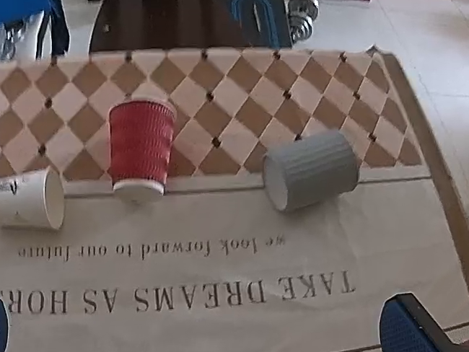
Which one, the grey cup at (314, 169) or the red ribbed cup at (143, 126), is not the rightmost of the two? Answer: The red ribbed cup
If the left and right halves of the photo were swapped, would the red ribbed cup at (143, 126) end up in the left half? Answer: No
If the arms must not cross, with one working from the image's left and the other from its right, which object goes to the left arm, the grey cup at (314, 169) or the calligraphy cup at (26, 201)? Answer: The calligraphy cup
If the picture loses rows of pixels from its bottom, does the calligraphy cup at (26, 201) outlast the red ribbed cup at (143, 126)? Answer: No
Nudging the calligraphy cup at (26, 201) so it sits further from the image's vertical centre line means moving it which way, left or right? Answer: Left
